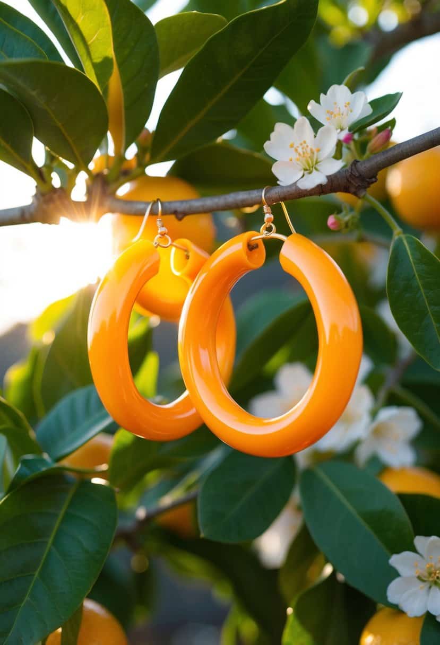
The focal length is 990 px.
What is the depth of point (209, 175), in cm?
42.6
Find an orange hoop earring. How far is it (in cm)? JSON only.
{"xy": [329, 344], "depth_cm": 32.0}
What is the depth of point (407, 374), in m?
0.51
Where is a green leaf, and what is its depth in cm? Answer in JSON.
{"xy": [355, 524], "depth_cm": 38.6}
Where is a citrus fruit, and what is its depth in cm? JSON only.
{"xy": [92, 453], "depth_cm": 45.2}
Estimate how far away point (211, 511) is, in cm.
39.5
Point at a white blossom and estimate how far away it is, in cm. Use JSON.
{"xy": [302, 154], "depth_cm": 34.1}
